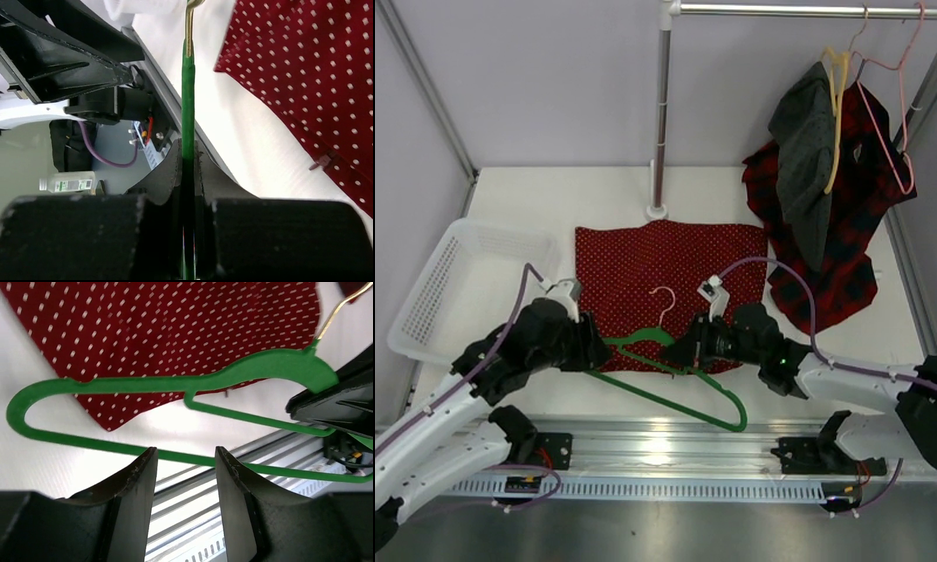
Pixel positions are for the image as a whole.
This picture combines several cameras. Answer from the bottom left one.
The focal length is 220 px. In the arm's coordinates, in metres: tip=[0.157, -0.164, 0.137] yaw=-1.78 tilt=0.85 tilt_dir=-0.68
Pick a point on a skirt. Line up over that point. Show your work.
Skirt: at (163, 328)
Where the gripper would land: (135, 426)
Error right in the picture: about 0.035 m
Error up in the picture: about 0.111 m
Picture right, in the arm's axes = (cos(yaw), sin(yaw)) = (cos(-1.78), sin(-1.78)) = (-0.208, -0.978)
Picture up, in the arm's axes = (-sin(yaw), cos(yaw)) = (0.978, -0.208)
Move = error right * picture right + error up * picture up = 0.035 * (-0.208, -0.978) + 0.111 * (0.978, -0.208) = (0.101, -0.057) m
Target = tip + move = (0.157, -0.164) + (0.101, -0.057) = (0.258, -0.221) m
Distance to move = sqrt(0.101^2 + (-0.057)^2) = 0.116 m
Lined up already (within 0.02 m)? 0.116 >= 0.02, so no
